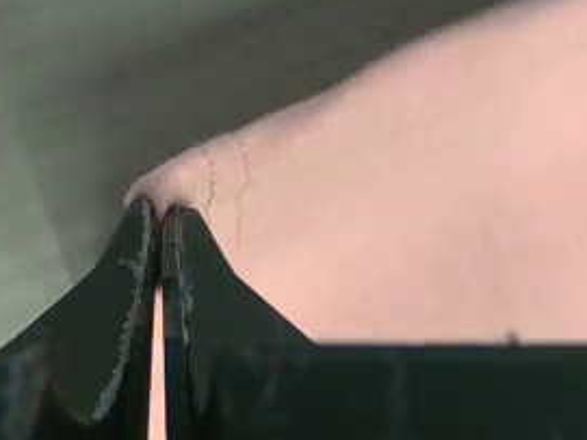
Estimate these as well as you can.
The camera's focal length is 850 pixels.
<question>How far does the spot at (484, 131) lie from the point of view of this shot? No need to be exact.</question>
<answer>The distance from the camera to the spot at (484, 131) is 251 millimeters.</answer>
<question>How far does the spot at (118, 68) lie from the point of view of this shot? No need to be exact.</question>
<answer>The distance from the camera to the spot at (118, 68) is 219 millimeters.</answer>
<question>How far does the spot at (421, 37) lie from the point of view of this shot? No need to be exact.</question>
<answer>The distance from the camera to the spot at (421, 37) is 241 millimeters.</answer>
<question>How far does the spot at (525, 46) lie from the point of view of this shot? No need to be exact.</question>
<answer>The distance from the camera to the spot at (525, 46) is 239 millimeters.</answer>
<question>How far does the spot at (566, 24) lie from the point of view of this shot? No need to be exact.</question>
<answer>The distance from the camera to the spot at (566, 24) is 239 millimeters.</answer>
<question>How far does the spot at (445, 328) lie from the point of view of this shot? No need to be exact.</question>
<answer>The distance from the camera to the spot at (445, 328) is 270 millimeters.</answer>
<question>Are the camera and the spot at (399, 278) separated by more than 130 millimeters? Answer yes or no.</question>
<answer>Yes.</answer>
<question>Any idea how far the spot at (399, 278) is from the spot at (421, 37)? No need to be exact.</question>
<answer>The real-world distance between the spot at (399, 278) and the spot at (421, 37) is approximately 71 millimeters.</answer>
